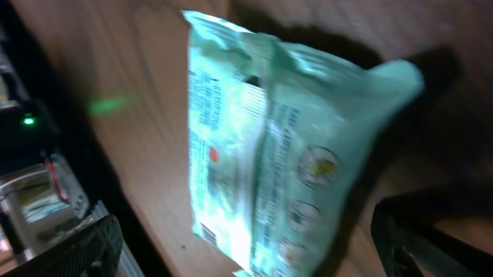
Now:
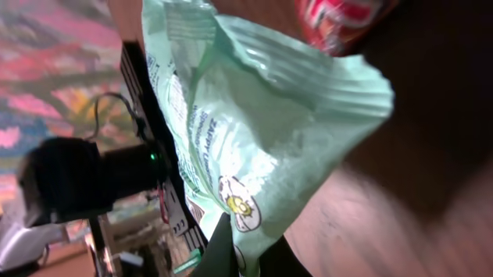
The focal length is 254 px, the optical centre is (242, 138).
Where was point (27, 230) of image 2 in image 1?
out of view
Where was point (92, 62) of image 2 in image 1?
out of view
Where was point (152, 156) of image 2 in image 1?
[28, 120]
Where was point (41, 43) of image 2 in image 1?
out of view
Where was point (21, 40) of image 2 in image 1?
out of view
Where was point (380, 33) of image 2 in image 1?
out of view
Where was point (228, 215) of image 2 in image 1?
moved
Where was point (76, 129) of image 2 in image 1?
out of view
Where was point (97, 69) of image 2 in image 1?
out of view
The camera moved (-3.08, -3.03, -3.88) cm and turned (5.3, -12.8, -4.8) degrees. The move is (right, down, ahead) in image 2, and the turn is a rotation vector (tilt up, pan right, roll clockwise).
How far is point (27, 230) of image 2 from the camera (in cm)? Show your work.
Match in image 1: out of view, so can't triangulate
Estimated depth ≈ 27.2 cm
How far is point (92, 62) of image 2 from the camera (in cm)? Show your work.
Match in image 1: out of view, so can't triangulate
Estimated depth ≈ 88.0 cm
